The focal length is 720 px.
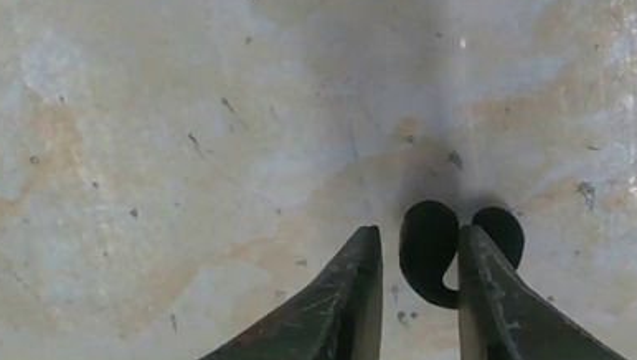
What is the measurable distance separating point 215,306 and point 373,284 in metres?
0.066

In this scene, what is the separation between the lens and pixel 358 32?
14.6cm

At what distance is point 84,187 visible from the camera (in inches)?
6.70

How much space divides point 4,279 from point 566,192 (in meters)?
0.132

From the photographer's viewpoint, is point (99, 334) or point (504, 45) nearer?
point (504, 45)

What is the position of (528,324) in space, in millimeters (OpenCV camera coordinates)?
(27, 19, 90)

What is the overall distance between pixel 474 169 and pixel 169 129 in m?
0.067

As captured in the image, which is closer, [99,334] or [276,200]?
[276,200]

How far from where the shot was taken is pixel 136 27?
6.06 inches

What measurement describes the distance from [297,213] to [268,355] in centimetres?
8.1

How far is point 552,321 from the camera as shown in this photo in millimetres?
92

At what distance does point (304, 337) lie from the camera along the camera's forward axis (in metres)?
0.090

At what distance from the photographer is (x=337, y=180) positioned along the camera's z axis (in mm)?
160

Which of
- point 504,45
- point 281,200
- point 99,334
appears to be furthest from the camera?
point 99,334

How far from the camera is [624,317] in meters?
0.161

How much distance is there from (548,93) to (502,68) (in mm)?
11

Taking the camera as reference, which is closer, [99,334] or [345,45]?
[345,45]

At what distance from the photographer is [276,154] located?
159 mm

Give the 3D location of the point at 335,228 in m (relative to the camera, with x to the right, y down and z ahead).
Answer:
(0.005, 0.011, 0.164)

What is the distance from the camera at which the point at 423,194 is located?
0.517ft

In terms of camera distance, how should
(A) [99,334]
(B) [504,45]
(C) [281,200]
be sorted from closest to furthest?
(B) [504,45]
(C) [281,200]
(A) [99,334]

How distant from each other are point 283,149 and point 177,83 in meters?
0.026

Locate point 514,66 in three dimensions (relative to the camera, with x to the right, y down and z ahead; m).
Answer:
(0.041, -0.024, 0.143)
